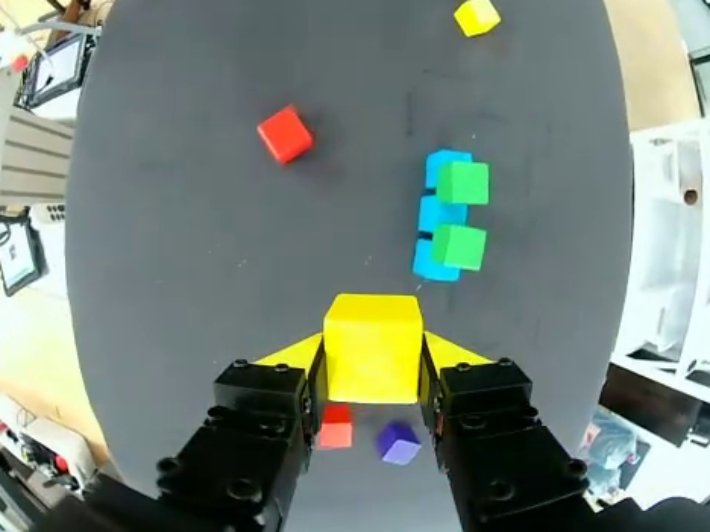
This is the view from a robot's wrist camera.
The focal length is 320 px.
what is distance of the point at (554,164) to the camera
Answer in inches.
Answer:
approx. 11.2 in
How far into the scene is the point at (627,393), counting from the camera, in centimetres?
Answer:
approx. 118.7 cm
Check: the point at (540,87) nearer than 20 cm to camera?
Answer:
no
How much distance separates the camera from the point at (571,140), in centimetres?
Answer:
approx. 28.3 cm
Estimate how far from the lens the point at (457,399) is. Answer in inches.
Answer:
approx. 2.8 in
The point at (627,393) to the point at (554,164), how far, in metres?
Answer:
approx. 1.769 m
